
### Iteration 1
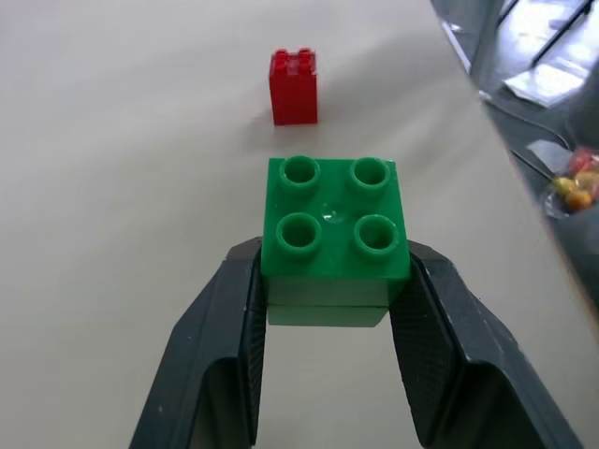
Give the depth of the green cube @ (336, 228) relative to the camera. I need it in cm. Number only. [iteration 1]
8.5

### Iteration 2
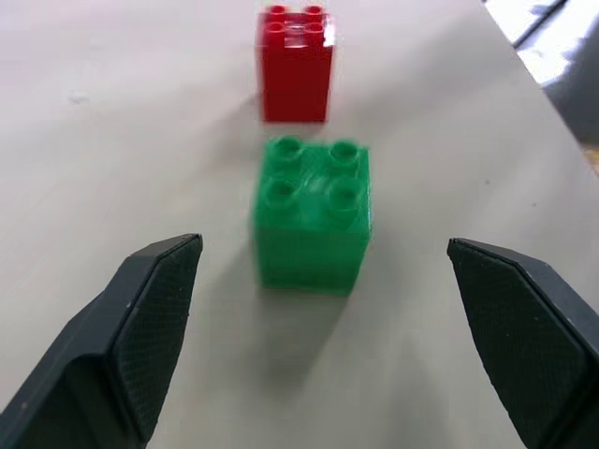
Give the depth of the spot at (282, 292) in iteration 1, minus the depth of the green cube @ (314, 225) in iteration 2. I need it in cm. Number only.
-2.2
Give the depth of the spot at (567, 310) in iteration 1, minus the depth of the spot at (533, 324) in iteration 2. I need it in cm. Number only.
11.1
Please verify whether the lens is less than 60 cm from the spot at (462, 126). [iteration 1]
Yes.
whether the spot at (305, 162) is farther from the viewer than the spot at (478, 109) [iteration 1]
No.
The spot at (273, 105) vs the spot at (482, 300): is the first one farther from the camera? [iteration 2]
Yes.
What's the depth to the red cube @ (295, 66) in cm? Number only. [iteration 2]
17.7
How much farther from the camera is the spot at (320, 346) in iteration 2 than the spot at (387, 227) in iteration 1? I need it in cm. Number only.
4.1
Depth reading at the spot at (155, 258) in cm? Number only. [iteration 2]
7.6
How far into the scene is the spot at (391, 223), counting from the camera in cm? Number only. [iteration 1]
8.2
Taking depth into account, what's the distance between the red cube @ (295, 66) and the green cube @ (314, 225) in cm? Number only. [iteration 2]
10.3
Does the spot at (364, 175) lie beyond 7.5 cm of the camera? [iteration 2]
Yes.
